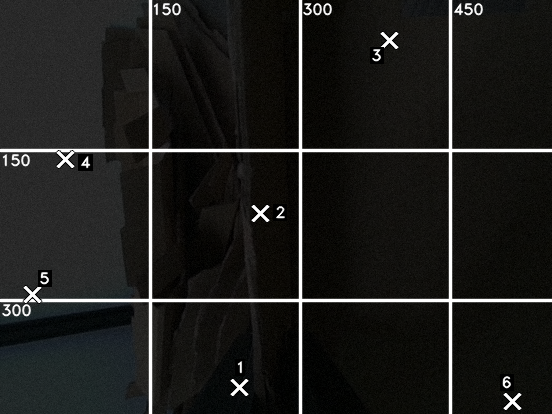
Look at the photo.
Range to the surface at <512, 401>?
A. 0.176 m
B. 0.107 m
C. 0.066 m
B
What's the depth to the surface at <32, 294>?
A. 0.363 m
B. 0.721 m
B
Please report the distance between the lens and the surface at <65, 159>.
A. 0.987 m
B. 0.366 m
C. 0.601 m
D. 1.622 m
C
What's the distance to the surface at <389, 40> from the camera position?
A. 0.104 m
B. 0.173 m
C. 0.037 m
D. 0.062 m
A
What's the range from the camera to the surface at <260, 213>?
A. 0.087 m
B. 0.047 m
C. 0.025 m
A
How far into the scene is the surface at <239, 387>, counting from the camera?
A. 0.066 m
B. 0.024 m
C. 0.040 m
A
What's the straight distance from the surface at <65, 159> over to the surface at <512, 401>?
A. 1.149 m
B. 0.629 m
B
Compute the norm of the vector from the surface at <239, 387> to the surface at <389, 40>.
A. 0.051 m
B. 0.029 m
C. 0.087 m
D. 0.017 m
C
